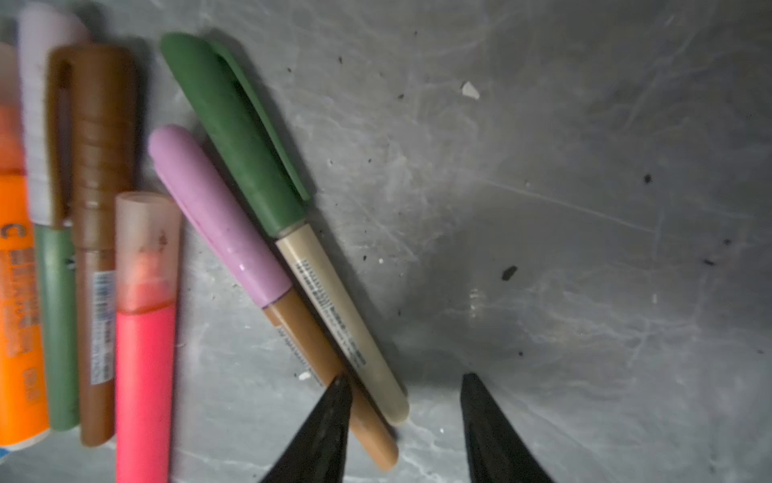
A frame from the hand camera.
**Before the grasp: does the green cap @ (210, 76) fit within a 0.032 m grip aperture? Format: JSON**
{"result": true}

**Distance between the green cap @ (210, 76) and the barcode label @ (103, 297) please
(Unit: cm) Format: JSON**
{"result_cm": 7.9}

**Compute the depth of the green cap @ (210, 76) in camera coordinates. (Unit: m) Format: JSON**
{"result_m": 0.079}

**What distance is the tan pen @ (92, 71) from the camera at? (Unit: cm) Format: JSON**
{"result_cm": 7.5}

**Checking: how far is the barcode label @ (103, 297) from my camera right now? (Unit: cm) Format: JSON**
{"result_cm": 9.2}

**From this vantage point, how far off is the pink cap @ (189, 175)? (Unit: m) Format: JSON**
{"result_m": 0.082}

